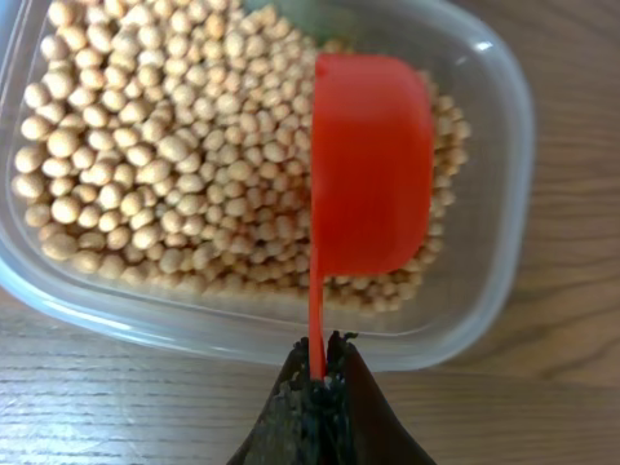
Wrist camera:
Question: depth of the red scoop located at [372, 168]
(Unit: inches)
Answer: 3.8

Question: What distance separates the surface at [279, 331] from the camera in inches?
Answer: 5.1

Question: Is the surface at [406, 300] at less than 10 in from the camera? (yes/no)
Answer: Yes.

Question: Check: the surface at [251, 78] nearer than 2 in to camera? (yes/no)
Answer: No.

Question: What's the 3D distance the surface at [84, 175] to the surface at [279, 331] in inches?
Answer: 2.9

